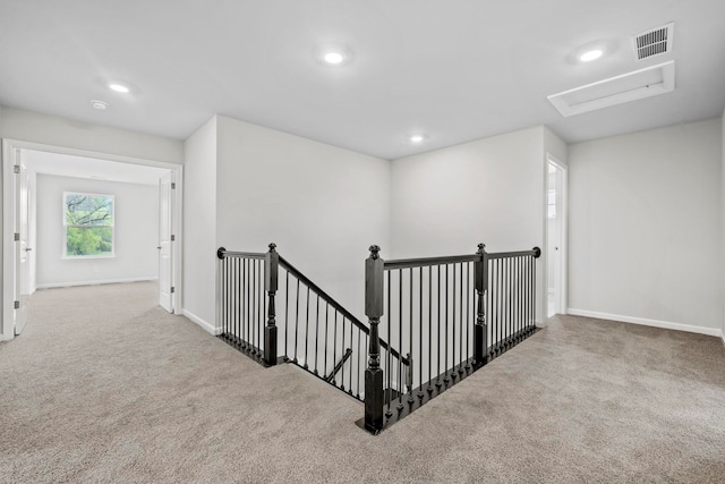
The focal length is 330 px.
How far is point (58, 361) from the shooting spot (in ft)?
9.02

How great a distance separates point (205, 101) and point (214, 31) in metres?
1.19

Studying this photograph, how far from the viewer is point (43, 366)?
103 inches

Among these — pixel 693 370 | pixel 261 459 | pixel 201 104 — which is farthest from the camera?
pixel 201 104

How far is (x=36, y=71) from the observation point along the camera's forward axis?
259 centimetres

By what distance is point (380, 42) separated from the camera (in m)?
2.21

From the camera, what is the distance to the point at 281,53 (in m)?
2.36

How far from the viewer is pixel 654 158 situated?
12.7 ft

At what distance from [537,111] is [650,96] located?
0.92 metres

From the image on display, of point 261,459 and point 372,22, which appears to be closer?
point 261,459

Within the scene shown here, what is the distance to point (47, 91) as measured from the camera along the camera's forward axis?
9.61ft

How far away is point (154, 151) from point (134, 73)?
174 cm

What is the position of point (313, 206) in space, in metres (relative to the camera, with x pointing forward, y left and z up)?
(4.45, 0.67, 0.47)

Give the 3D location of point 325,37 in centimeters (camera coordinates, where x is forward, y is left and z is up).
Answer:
(216, 24, 134)

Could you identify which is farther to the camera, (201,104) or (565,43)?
(201,104)

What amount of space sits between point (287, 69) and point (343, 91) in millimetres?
565

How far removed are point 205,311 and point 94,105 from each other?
2.33 m

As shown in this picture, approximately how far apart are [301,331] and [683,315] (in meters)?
4.42

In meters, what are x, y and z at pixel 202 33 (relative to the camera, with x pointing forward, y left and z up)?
(2.12, 1.03, 1.35)

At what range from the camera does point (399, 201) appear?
215 inches

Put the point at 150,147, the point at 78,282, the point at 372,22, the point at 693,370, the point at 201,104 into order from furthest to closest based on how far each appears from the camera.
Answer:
the point at 78,282 → the point at 150,147 → the point at 201,104 → the point at 693,370 → the point at 372,22

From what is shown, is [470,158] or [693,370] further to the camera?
[470,158]

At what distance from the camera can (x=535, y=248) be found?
3.76 meters
